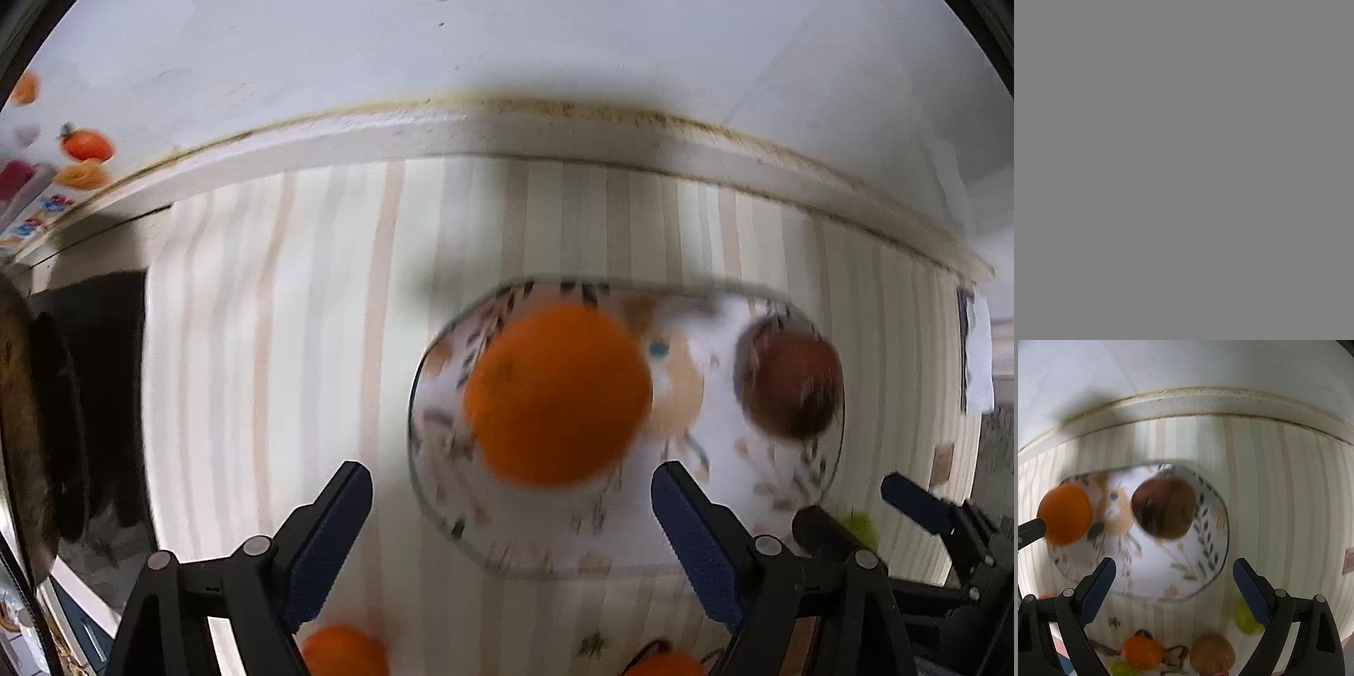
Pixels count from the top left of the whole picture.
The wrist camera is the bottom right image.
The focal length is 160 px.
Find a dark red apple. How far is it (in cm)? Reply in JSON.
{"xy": [1164, 510], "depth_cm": 13.0}
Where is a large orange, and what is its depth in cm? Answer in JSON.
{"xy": [1065, 514], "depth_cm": 15.1}
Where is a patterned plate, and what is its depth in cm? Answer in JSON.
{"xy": [1201, 572], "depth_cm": 17.3}
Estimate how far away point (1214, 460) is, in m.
0.191
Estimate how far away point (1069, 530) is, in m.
0.159
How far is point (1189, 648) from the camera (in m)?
0.188
